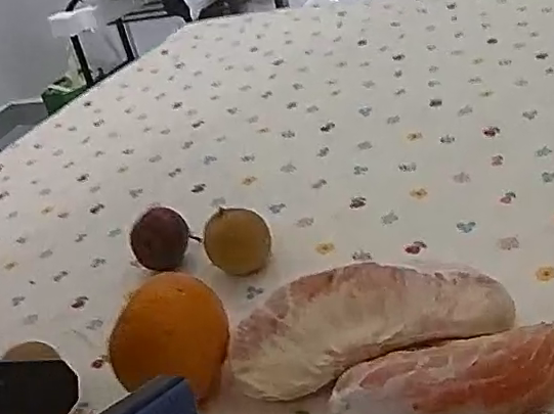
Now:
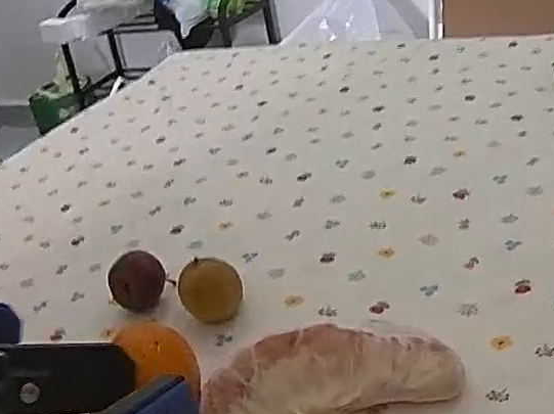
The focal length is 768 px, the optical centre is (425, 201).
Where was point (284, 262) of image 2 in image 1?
[312, 210]
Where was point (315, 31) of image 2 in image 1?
[326, 5]
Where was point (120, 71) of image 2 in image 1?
[131, 58]
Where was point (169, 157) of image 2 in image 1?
[187, 121]
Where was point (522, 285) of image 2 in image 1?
out of view
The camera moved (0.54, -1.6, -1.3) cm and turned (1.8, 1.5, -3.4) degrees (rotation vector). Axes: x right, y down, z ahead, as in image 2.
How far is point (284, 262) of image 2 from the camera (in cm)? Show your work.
Match in image 1: (312, 210)
Lens distortion: small
With the camera's turn undone = (312, 210) rotated by (-1.8, -1.5, 3.4) degrees = (290, 227)
Shift in y = 227 − 262 = -35 px
Pixels from centre = 227 − 201 = 26 px
Depth = (focal length × move down − pixels from centre × move ahead) / shift = (768 × (-1.6) − 26 × (-1.3)) / (-35) = (-1228.8 − (-33.8)) / (-35) = -1195 / (-35) = 34.1 cm
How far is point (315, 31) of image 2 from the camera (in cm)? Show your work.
Match in image 1: (326, 5)
Lens distortion: too large to triangulate
Depth by eye ≈ 173.5 cm
